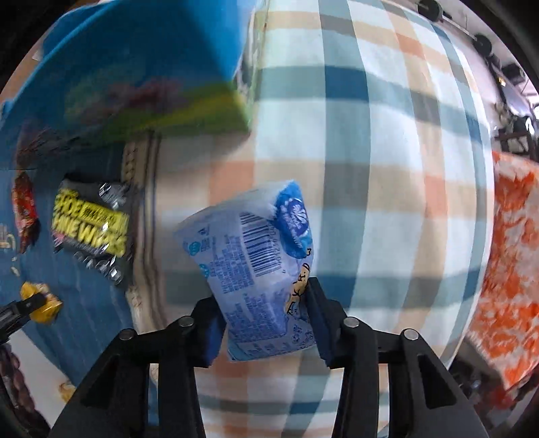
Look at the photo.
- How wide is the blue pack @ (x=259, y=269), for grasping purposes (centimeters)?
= 4.9
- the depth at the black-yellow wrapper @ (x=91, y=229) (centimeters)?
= 11.5
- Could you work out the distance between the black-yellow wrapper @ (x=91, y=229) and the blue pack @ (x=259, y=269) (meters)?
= 0.136
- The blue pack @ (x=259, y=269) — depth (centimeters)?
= 8.5
